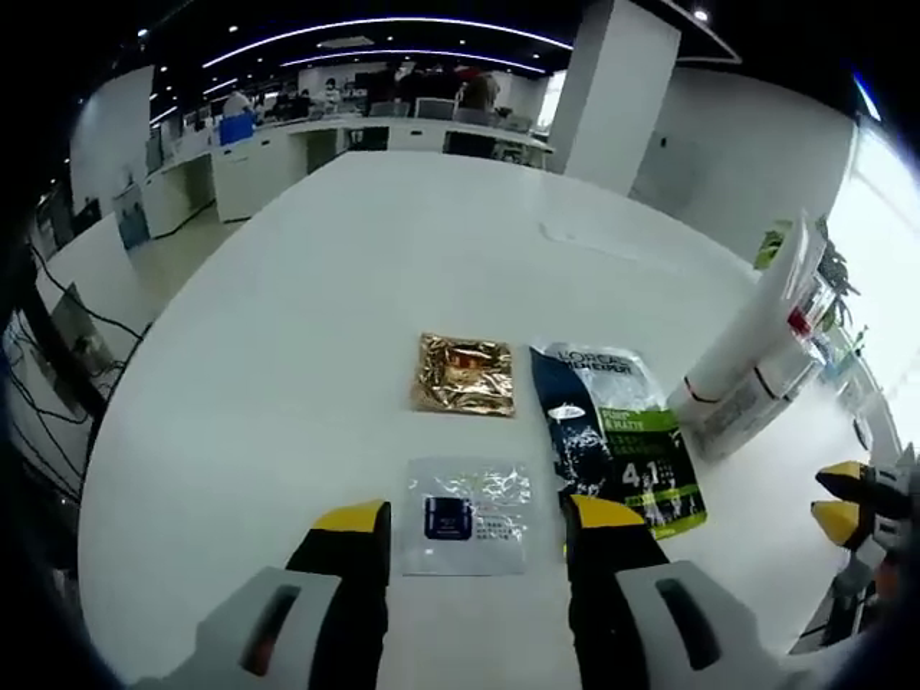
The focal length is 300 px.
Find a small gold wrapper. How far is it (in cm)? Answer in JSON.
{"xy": [465, 374], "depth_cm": 19.9}
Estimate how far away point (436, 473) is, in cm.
15.2
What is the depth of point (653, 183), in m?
2.426
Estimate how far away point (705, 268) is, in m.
0.533
